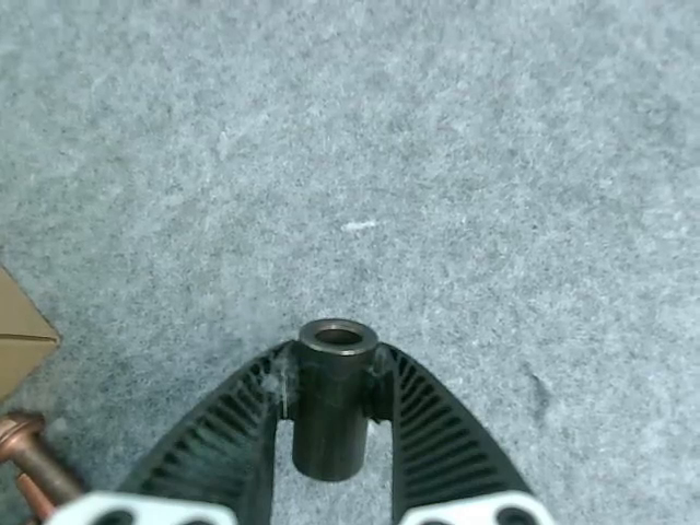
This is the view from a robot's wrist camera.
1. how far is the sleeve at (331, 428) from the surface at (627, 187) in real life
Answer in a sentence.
They're about 5.4 inches apart.
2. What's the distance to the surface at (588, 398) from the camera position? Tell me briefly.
Maybe 6.6 inches.
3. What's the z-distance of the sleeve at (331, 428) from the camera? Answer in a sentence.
The depth is 4.7 inches.
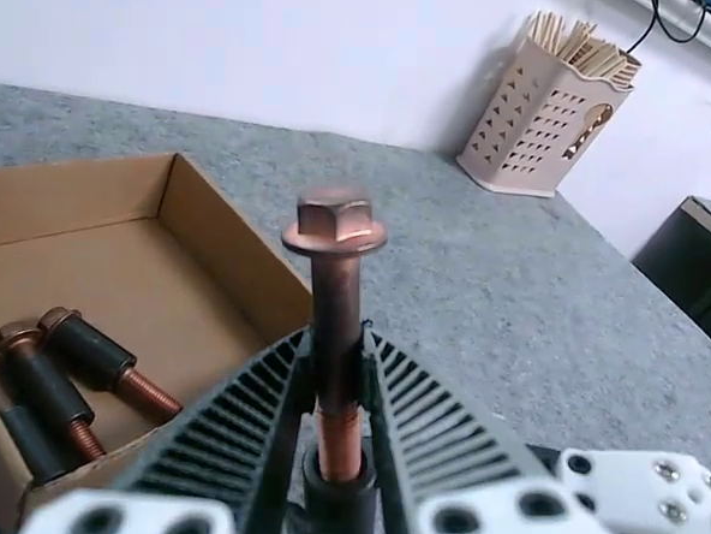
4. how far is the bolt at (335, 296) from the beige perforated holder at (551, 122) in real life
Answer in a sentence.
They're about 21.9 inches apart.
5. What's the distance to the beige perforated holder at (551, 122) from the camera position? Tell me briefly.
Maybe 23.5 inches.
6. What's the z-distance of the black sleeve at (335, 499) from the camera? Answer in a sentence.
The depth is 5.0 inches.
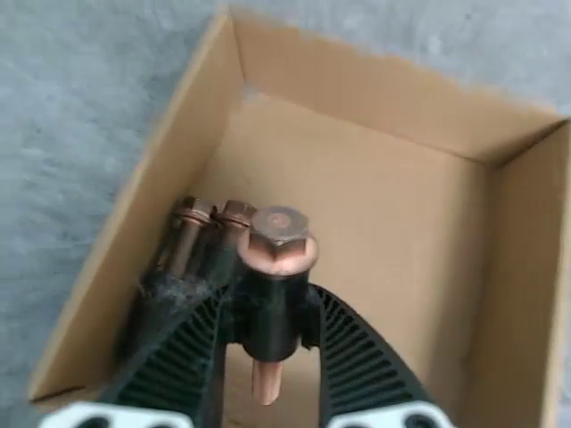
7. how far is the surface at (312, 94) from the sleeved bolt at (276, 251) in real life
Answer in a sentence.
They're about 4.6 inches apart.
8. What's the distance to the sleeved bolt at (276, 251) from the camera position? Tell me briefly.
Maybe 4.0 inches.
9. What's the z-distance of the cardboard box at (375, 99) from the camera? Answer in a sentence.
The depth is 7.3 inches.
